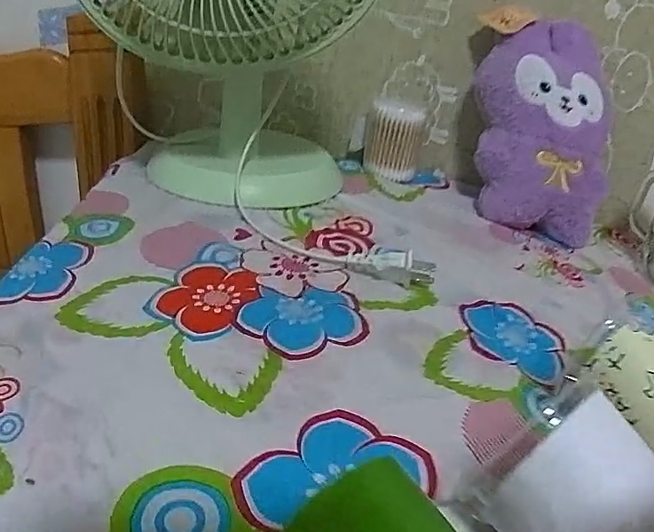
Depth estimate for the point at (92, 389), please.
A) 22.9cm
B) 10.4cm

A

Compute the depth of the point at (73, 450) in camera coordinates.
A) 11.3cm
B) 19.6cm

B

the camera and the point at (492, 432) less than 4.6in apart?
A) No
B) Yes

A

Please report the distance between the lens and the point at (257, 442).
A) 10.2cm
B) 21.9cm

B

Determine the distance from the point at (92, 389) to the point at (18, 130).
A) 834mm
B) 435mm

B

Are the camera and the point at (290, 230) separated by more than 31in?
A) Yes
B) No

B

